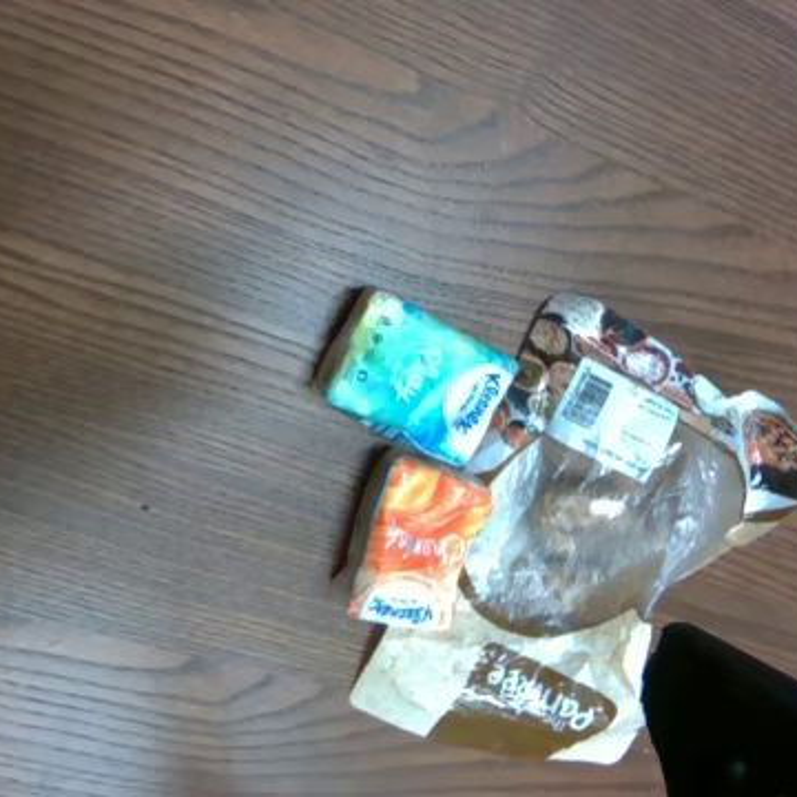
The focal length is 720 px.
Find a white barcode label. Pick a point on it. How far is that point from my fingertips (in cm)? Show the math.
Where the fingertips would meet: at (293, 655), depth: about 9.5 cm
White barcode label: at (614, 421), depth: about 32.4 cm
Ahead = object depth - fingertip depth = 32.4 - 9.5 = 22.9 cm
Right of the fingertips: about 14.3 cm
Down from the fingertips: about -2.4 cm
Distance = sqrt(ahead^2 + right^2 + down^2) = sqrt(22.9^2 + 14.3^2 + (-2.4)^2) = 27.1 cm
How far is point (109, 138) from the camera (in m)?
0.292
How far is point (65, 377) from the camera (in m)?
0.307
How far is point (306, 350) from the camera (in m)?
0.324
